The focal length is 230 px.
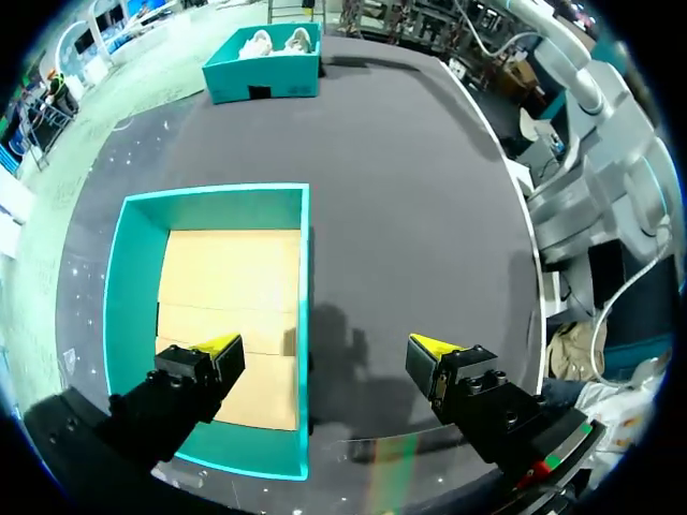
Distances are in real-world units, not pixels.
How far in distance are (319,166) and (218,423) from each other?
0.531 metres

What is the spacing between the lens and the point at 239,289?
13.83 inches

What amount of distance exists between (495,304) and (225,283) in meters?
0.544

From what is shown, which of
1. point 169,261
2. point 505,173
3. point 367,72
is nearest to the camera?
point 169,261

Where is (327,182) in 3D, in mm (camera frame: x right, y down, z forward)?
(-16, -145, 431)

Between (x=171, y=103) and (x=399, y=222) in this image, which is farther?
(x=171, y=103)

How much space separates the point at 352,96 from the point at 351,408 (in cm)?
74.2

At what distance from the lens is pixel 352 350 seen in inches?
13.88

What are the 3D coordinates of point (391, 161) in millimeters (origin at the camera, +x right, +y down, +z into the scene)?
(123, -213, 467)

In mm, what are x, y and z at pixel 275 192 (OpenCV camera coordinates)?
(-76, -80, 270)

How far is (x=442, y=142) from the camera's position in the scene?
51.7 centimetres

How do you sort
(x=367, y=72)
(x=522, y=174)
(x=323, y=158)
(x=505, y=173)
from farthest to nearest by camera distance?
(x=522, y=174), (x=367, y=72), (x=505, y=173), (x=323, y=158)

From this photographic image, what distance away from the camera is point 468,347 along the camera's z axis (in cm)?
37.3

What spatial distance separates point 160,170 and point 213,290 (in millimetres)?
349

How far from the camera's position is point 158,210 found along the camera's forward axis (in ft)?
0.916

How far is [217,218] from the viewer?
0.328 m

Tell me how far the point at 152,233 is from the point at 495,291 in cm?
70.1

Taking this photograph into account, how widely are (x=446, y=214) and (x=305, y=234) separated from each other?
343 mm

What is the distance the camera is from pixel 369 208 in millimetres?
425

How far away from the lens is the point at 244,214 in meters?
0.320

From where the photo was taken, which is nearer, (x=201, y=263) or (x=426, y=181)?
(x=201, y=263)

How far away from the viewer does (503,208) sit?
0.484 meters

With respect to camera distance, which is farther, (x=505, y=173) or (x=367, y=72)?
(x=367, y=72)
